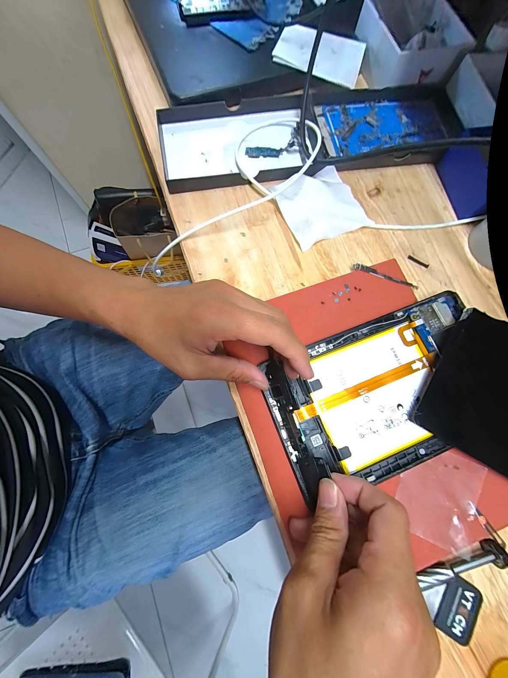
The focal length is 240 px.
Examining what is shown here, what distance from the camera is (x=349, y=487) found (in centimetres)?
16.2

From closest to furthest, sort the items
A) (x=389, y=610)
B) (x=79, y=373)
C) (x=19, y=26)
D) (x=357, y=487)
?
(x=389, y=610) → (x=357, y=487) → (x=79, y=373) → (x=19, y=26)

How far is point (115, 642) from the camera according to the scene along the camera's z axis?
1.342 ft

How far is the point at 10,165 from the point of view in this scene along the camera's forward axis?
47.77 inches

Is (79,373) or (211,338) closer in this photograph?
(211,338)

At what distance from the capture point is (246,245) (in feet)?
0.828

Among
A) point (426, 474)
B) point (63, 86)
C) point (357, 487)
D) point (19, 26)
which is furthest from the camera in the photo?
point (63, 86)

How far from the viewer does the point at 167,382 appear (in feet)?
1.202

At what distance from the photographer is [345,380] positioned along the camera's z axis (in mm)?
211

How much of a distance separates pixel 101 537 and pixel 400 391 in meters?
0.348

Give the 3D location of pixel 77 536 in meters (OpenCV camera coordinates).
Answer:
(-0.200, 0.223, 0.270)

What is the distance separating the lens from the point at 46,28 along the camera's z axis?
539 mm

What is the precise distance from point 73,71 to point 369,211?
88.2 cm

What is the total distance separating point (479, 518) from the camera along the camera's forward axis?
7.54 inches

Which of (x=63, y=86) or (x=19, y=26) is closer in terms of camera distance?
(x=19, y=26)

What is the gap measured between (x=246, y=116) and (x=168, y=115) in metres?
0.091

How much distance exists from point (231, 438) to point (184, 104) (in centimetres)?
39.2

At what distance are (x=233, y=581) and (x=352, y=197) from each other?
1.089 meters

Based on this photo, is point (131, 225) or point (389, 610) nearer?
point (389, 610)

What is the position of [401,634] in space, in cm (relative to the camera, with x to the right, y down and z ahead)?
(6.2, 12.4, 10.1)

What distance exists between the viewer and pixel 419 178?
280mm

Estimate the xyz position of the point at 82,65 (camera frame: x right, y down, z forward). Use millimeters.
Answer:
(-439, -701, 612)
